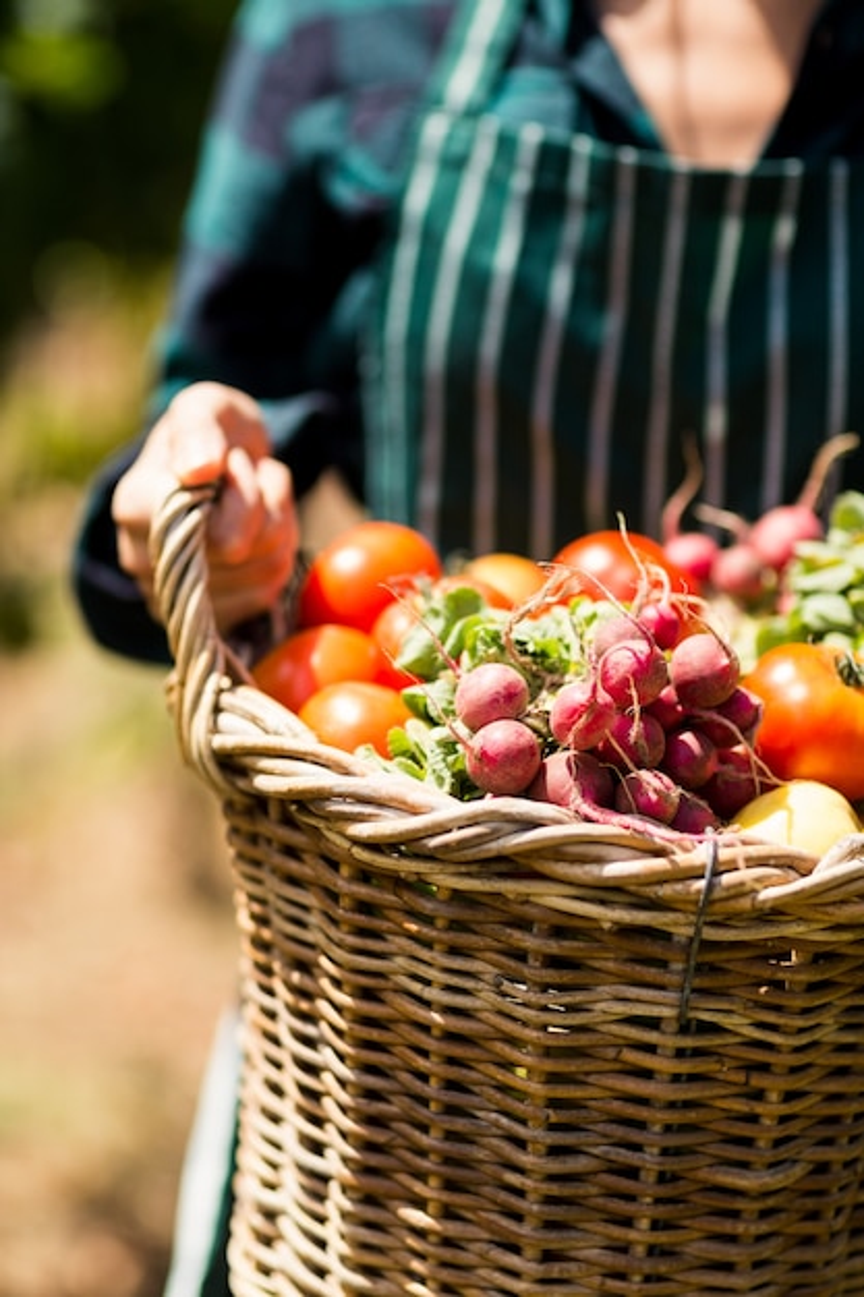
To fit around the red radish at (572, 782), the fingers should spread 0.031 meters.
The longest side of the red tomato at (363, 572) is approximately 0.070 meters.
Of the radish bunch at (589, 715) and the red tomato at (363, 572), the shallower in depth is the radish bunch.
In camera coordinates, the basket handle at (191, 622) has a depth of 1.157 meters.
